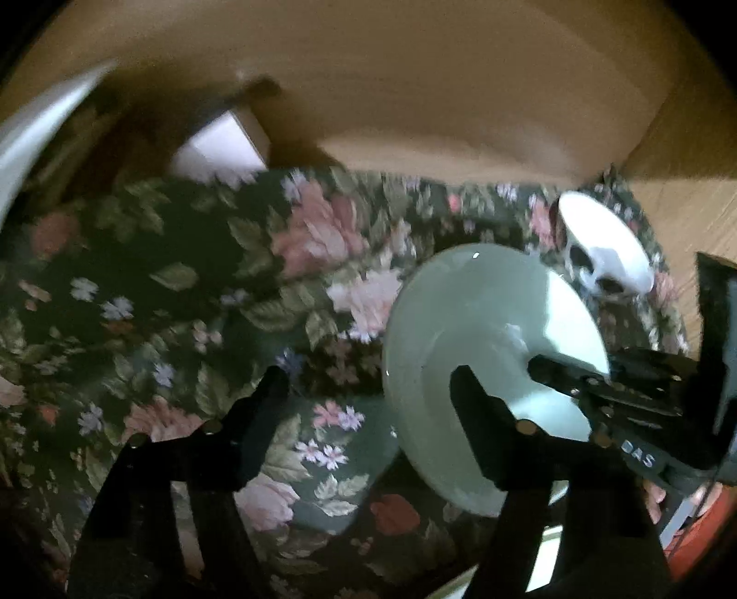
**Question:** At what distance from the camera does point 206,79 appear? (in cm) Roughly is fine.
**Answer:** 11 cm

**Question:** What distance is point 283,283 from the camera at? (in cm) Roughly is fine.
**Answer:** 15 cm

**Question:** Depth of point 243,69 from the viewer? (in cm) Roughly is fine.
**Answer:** 11 cm

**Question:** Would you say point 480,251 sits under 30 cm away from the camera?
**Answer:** yes

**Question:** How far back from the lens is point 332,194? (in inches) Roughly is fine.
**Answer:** 6 in

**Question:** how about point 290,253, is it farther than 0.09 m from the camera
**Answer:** yes

